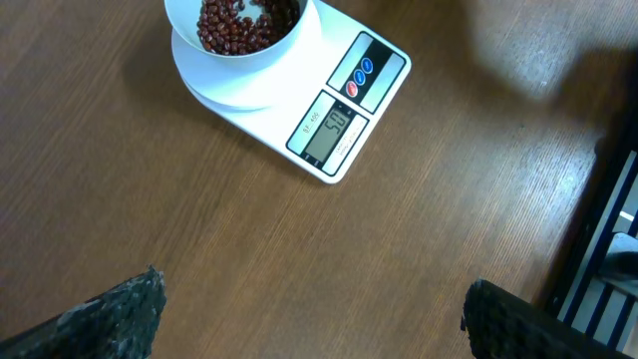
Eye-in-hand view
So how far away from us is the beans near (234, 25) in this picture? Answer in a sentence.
Looking through the camera, the beans near (234, 25) is about 29.7 cm away.
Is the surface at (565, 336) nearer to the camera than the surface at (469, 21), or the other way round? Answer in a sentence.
In this photo, of the surface at (469, 21) and the surface at (565, 336), the one closer to the camera is the surface at (565, 336).
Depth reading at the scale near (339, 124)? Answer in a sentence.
In camera coordinates, the scale near (339, 124) has a depth of 31.4 cm.
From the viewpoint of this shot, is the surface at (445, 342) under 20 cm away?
no
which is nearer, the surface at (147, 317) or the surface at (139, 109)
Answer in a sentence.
Depth-wise, of the surface at (147, 317) and the surface at (139, 109), the nearer is the surface at (147, 317).
